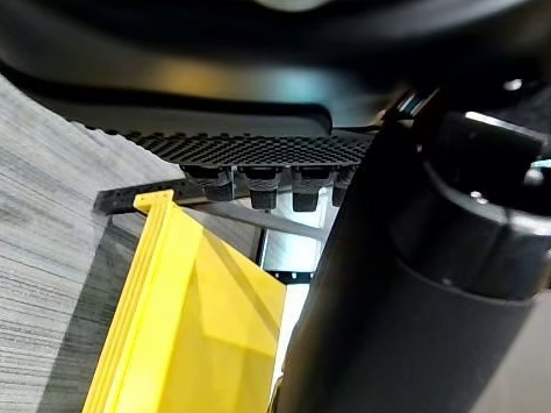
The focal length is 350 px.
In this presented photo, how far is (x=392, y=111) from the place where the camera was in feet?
0.190

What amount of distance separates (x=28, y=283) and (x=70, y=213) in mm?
131

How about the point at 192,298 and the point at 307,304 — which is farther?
the point at 192,298

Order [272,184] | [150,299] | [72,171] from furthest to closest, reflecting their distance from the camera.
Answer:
[72,171]
[150,299]
[272,184]

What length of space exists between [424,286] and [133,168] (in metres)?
0.764

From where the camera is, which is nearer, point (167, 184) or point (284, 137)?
point (284, 137)

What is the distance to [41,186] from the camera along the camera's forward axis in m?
0.596

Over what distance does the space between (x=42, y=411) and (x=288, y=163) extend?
70.4 cm

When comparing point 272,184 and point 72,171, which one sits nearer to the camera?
point 272,184

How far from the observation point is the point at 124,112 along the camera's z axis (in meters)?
0.065

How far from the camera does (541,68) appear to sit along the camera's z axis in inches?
1.86

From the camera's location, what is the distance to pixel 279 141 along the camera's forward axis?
0.083 metres

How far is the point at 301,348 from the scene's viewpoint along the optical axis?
0.072 m

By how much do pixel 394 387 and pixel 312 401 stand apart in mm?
17

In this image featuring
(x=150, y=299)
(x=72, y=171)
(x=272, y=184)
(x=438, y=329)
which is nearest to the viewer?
(x=438, y=329)

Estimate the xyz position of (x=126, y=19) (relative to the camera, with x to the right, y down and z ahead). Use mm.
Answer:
(-19, -24, 49)

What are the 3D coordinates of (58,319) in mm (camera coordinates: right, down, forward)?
(-370, 194, 602)

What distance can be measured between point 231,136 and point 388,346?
2.00 inches

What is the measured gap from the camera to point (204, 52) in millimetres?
52

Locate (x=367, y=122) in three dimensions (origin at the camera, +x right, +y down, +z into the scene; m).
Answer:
(0.016, -0.014, 0.062)

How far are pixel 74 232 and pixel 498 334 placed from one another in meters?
0.702

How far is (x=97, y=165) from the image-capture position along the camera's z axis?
679mm

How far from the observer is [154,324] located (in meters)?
0.529
